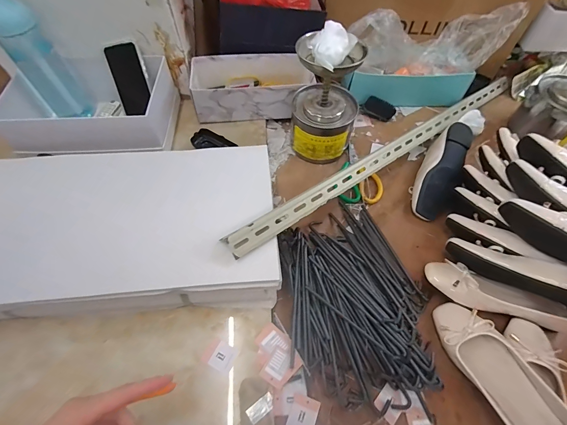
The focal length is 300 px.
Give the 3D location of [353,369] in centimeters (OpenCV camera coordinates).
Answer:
(10.7, 24.1, 45.6)

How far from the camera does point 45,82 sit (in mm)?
621

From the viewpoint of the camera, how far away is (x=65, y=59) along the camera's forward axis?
2.023ft

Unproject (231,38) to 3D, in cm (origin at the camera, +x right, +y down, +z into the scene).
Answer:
(-11.7, -39.4, 67.3)

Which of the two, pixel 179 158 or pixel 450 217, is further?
pixel 179 158

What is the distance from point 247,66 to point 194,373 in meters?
0.656

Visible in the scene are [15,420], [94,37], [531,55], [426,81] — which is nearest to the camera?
[15,420]

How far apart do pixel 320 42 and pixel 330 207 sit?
0.298m

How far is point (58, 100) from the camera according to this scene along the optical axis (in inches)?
26.28

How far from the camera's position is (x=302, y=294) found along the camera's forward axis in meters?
0.486

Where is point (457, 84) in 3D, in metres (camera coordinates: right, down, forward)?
(0.426, -0.315, 0.731)

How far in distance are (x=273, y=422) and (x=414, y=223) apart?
437mm

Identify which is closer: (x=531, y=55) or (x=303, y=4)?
(x=303, y=4)

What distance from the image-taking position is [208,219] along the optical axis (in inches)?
29.67

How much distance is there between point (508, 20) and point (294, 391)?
84.0 cm

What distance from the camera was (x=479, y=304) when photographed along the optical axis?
48.1cm

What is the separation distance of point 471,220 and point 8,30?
0.867 m

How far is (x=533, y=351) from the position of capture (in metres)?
0.452

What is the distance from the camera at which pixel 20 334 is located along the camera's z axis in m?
0.460

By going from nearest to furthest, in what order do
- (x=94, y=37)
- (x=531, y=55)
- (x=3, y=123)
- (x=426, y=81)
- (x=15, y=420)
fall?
(x=15, y=420) → (x=3, y=123) → (x=94, y=37) → (x=426, y=81) → (x=531, y=55)

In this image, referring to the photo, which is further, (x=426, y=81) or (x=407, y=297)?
(x=426, y=81)

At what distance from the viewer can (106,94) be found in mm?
695

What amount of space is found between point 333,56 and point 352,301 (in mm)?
397
